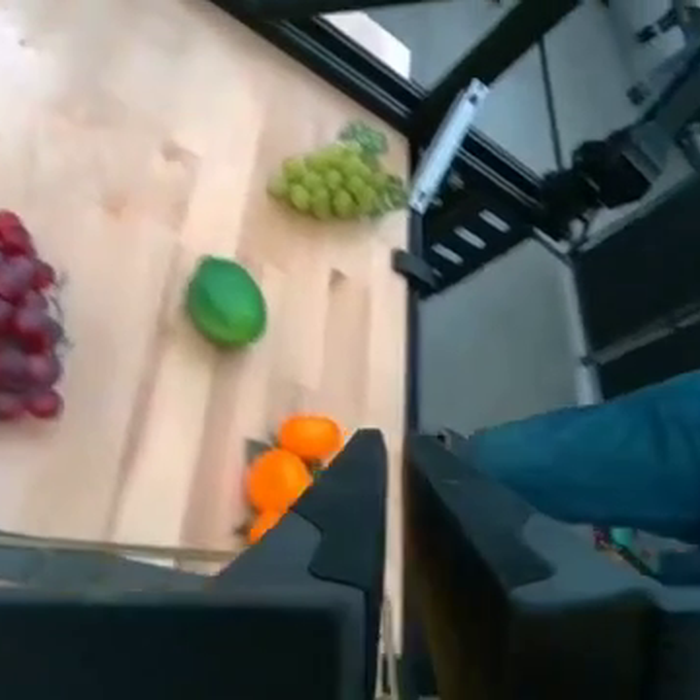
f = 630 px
Quick check: width of the large green fruit?
A: 81 mm
B: 119 mm
C: 37 mm
D: 55 mm
Answer: D
Give me the range from the camera to the large green fruit.
A: 684 mm
B: 438 mm
Answer: B
